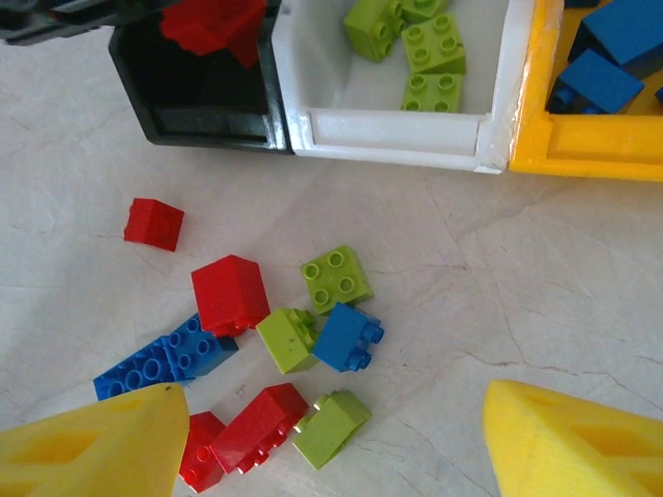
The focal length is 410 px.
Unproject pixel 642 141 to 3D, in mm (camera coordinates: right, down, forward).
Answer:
(135, -46, 172)

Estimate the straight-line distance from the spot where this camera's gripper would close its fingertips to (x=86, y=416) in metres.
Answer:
0.049

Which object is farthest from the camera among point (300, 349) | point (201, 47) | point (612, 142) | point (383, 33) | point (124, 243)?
point (124, 243)

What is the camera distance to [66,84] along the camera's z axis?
392 mm

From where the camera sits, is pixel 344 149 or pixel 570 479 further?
pixel 344 149

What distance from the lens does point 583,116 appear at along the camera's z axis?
0.177 m

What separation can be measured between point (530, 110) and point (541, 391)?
14.0cm

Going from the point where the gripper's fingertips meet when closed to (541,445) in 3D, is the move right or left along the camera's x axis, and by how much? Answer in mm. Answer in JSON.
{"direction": "right", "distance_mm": 35}

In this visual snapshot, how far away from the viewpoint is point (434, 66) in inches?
9.28

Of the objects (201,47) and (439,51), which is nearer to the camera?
(439,51)

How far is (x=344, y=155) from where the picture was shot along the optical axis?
0.235 meters

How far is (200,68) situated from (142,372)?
228 millimetres

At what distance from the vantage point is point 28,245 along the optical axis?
36.3 cm

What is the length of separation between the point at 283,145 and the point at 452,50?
0.365 ft

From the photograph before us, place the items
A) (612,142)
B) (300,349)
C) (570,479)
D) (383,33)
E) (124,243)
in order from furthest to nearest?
(124,243)
(383,33)
(300,349)
(612,142)
(570,479)

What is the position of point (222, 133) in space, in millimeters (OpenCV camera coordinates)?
(-68, -76, 265)

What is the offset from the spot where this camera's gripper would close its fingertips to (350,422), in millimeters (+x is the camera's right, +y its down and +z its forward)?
(10, 51, 108)

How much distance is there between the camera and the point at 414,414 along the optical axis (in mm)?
220

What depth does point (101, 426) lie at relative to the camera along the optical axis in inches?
2.78

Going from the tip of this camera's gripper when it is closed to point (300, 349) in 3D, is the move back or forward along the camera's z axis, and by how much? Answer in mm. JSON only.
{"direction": "forward", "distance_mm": 125}

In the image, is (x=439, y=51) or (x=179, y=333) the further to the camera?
(x=179, y=333)

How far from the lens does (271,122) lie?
0.241 meters

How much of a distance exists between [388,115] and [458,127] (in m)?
0.036

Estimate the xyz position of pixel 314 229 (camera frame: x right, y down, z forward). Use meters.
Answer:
(-0.008, -0.013, 0.265)

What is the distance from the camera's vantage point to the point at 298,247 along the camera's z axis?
0.266 metres

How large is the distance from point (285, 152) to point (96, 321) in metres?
0.203

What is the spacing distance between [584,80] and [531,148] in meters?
0.043
